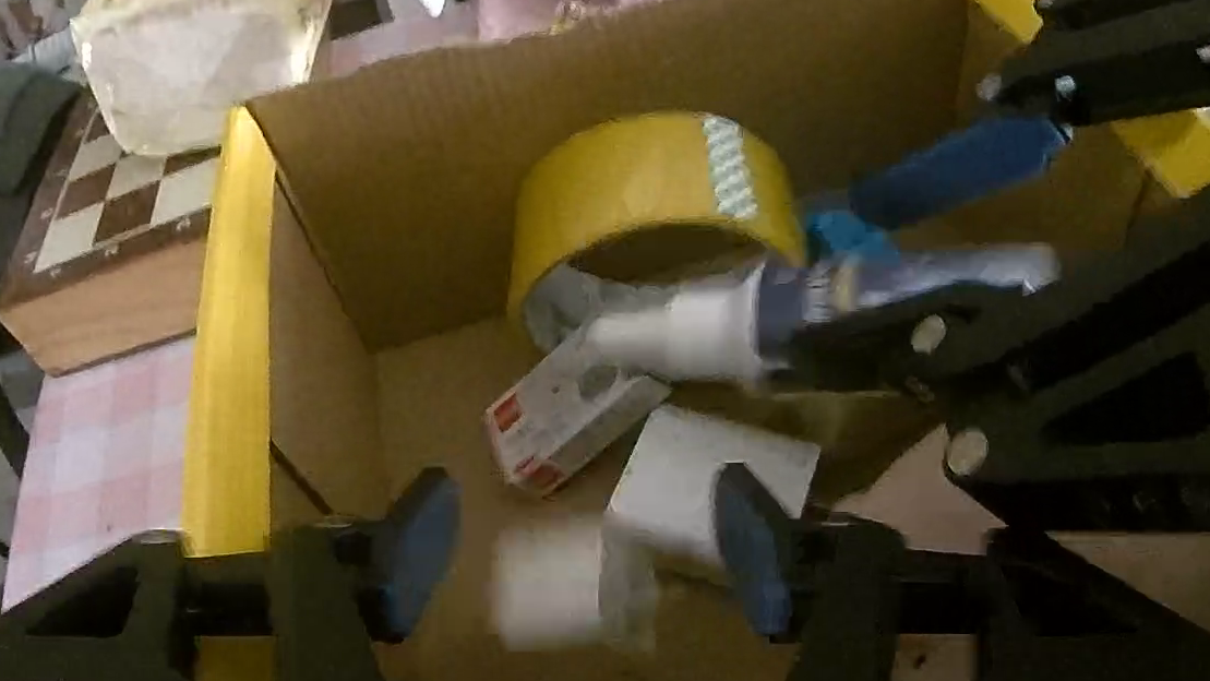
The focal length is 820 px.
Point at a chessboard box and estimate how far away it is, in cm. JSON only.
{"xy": [104, 275], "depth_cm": 28.1}
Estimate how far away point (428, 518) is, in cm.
11.7
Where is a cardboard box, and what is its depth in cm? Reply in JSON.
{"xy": [298, 373], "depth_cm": 19.7}
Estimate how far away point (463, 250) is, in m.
0.262
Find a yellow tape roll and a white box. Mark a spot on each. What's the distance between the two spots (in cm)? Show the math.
Yellow tape roll: at (625, 177), depth ≈ 21.8 cm
White box: at (571, 403), depth ≈ 23.4 cm
Offset in the image plane ≈ 6.5 cm
Depth offset = 23.4 − 21.8 = 1.6 cm
Distance = √(offset in the image plane² + depth offset²) = √(6.5² + 1.6²) = 6.7 cm
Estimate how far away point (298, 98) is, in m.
0.211
